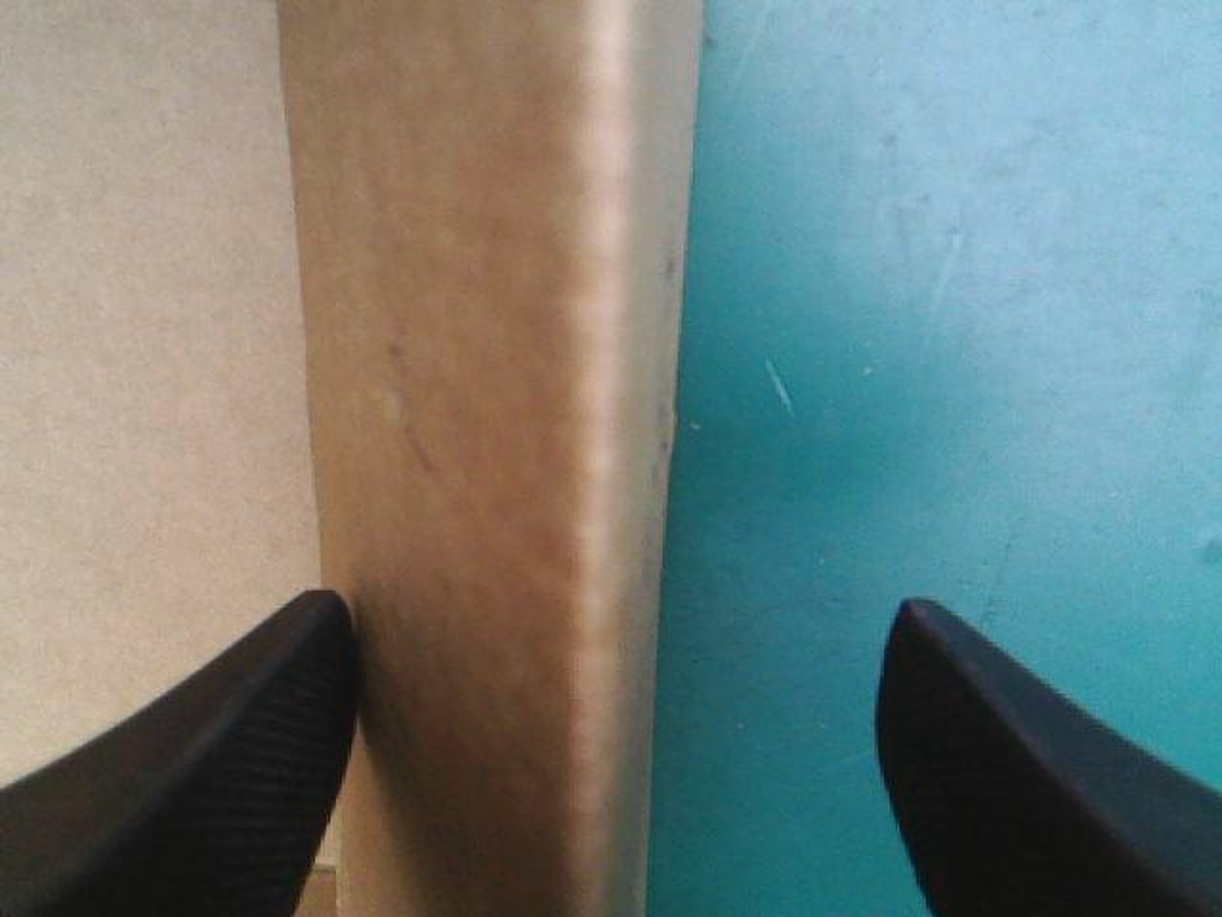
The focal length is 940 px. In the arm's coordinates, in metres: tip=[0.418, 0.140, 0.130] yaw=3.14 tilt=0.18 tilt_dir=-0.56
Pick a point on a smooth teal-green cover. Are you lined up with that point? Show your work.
Smooth teal-green cover: at (951, 367)
Going straight down, the gripper lands at: (618, 662)
Error right in the picture ≈ 0.047 m
Error up in the picture ≈ 0.031 m
Picture right, in the arm's axes = (cos(yaw), sin(yaw)) = (cos(3.14), sin(3.14)) = (-1.000, 0.002)
Picture up, in the arm's axes = (-sin(yaw), cos(yaw)) = (-0.002, -1.000)
Move = error right * picture right + error up * picture up = 0.047 * (-1.000, 0.002) + 0.031 * (-0.002, -1.000) = (-0.047, -0.031) m
Target = tip + move = (0.418, 0.140) + (-0.047, -0.031) = (0.371, 0.109) m
Length of the move = sqrt((-0.047)^2 + (-0.031)^2) = 0.056 m
Lined up (within 0.02 m)? 0.056 >= 0.02, so no
